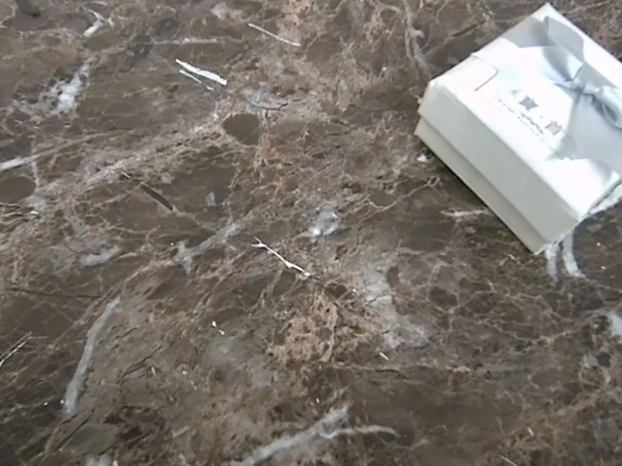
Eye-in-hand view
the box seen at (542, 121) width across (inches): 3
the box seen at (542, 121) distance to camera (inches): 9
